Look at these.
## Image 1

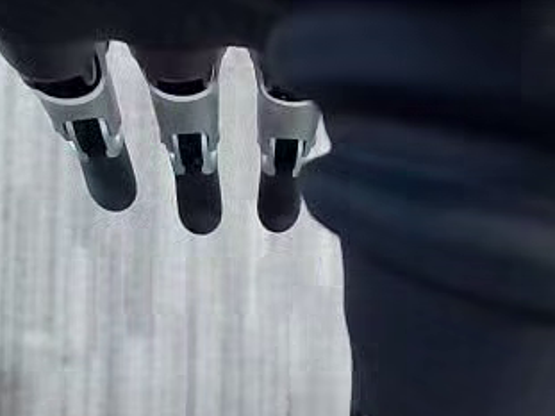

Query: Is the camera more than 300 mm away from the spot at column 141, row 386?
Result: yes
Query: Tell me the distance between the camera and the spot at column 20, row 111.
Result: Somewhere near 585 mm.
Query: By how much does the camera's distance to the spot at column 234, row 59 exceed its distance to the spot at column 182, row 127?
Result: I'd say 541 mm.
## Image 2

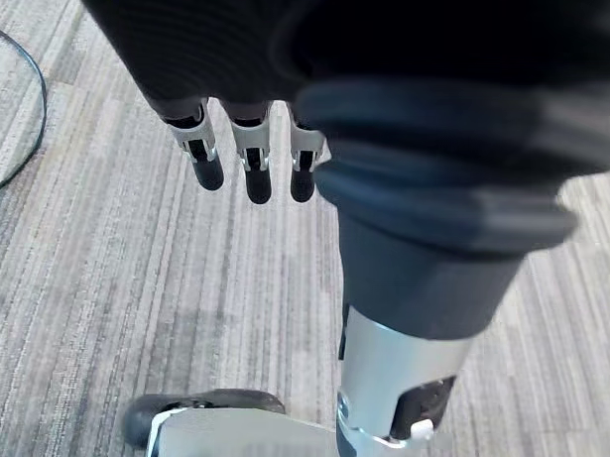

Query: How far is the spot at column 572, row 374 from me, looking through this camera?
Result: It's about 564 mm away.
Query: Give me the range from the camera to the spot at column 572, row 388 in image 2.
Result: That's 554 mm.
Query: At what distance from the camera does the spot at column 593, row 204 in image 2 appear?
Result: It's about 812 mm away.
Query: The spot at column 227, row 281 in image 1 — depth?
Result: Roughly 637 mm.
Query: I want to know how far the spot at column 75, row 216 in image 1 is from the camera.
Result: Its depth is about 582 mm.
